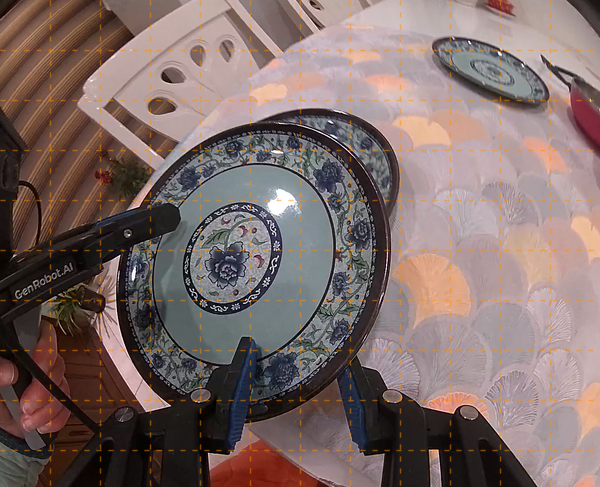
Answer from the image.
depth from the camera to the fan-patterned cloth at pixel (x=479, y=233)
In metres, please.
Approximately 0.144 m.
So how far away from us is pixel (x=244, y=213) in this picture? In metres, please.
Approximately 0.136 m.
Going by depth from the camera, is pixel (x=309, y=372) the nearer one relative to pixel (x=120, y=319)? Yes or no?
Yes.
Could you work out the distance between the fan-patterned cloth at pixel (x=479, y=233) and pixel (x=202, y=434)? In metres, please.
Approximately 0.182 m.
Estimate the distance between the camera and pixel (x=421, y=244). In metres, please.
Approximately 0.152 m.
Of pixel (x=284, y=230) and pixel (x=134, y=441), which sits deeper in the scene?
Pixel (x=284, y=230).
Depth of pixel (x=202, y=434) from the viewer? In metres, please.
Approximately 0.055 m.
